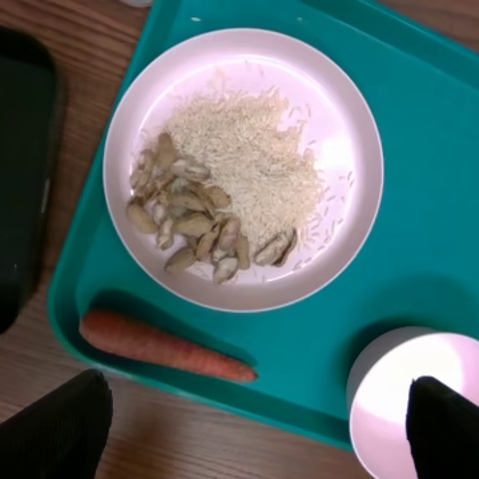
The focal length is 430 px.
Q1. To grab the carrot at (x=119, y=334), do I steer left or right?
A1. Left

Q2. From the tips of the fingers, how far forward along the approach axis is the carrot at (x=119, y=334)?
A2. 15.9 cm

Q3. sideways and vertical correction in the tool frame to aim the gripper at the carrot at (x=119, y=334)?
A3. 9.4 cm left, 11.0 cm down

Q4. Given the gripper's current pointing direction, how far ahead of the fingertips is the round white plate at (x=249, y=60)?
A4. 24.3 cm

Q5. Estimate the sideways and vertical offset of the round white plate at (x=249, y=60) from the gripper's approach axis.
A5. 0.7 cm left, 5.3 cm up

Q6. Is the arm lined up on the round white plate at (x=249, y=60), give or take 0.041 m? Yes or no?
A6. No

